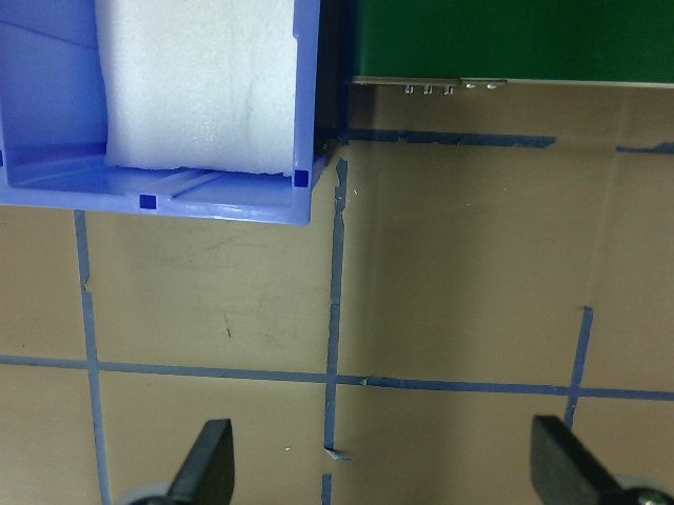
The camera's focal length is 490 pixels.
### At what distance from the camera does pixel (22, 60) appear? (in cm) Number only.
30.7

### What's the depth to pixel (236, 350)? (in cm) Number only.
48.0

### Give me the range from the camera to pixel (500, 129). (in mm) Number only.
419

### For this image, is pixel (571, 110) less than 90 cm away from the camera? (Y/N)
Y.

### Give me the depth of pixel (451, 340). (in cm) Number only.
47.1

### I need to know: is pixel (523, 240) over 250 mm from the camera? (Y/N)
Y.

